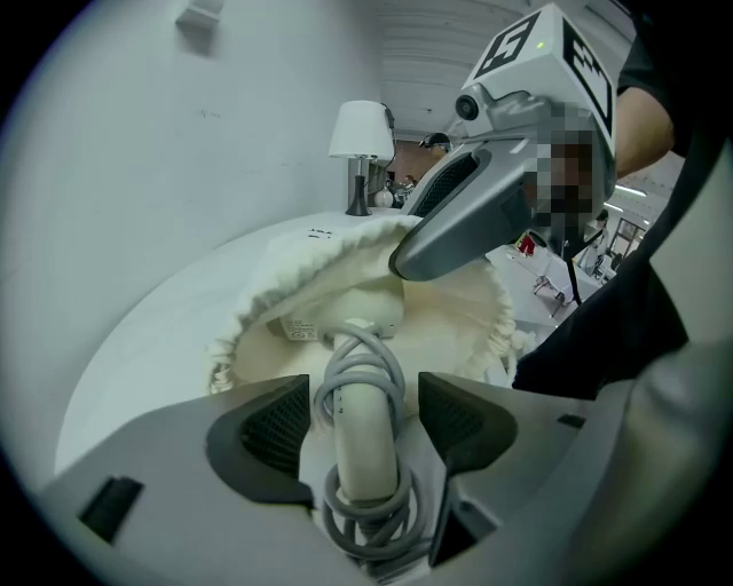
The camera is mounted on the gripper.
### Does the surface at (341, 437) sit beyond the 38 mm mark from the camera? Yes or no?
yes

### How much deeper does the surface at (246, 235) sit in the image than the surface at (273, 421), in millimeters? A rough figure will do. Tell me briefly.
About 340 mm.

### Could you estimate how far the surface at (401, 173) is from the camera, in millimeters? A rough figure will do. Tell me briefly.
Its depth is about 4175 mm.

